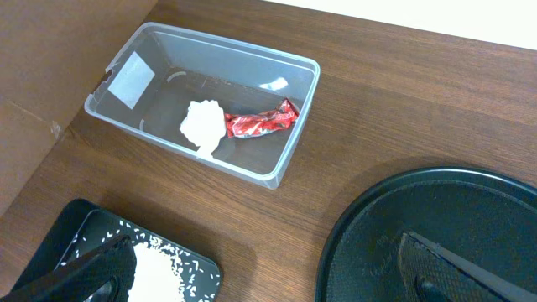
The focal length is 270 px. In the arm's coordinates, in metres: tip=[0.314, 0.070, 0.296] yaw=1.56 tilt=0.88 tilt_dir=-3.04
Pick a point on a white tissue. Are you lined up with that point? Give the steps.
White tissue: pixel (202, 128)
Spot straight below the gripper: (298, 265)
Gap right in the picture ≈ -0.148 m
Gap up in the picture ≈ 0.204 m
Picture right, in the arm's axes = (cos(yaw), sin(yaw)) = (cos(1.56), sin(1.56)) = (0.011, 1.000)
Picture up, in the arm's axes = (-sin(yaw), cos(yaw)) = (-1.000, 0.011)
Move = gap right × picture right + gap up × picture up = -0.148 × (0.011, 1.000) + 0.204 × (-1.000, 0.011) = (-0.206, -0.146) m
Target = tip + move = (0.314, 0.070) + (-0.206, -0.146) = (0.108, -0.076) m
Distance to move = √((-0.206)² + (-0.146)²) = 0.252 m
Lined up (within 0.02 m)? 0.252 ≥ 0.02, so no
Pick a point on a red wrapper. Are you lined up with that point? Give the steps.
Red wrapper: pixel (252, 125)
Spot straight below the gripper: (298, 265)
Gap right in the picture ≈ -0.064 m
Gap up in the picture ≈ 0.204 m
Picture right, in the arm's axes = (cos(yaw), sin(yaw)) = (cos(1.56), sin(1.56)) = (0.011, 1.000)
Picture up, in the arm's axes = (-sin(yaw), cos(yaw)) = (-1.000, 0.011)
Move = gap right × picture right + gap up × picture up = -0.064 × (0.011, 1.000) + 0.204 × (-1.000, 0.011) = (-0.205, -0.062) m
Target = tip + move = (0.314, 0.070) + (-0.205, -0.062) = (0.109, 0.008) m
Distance to move = √((-0.205)² + (-0.062)²) = 0.214 m
Lined up (within 0.02 m)? 0.214 ≥ 0.02, so no
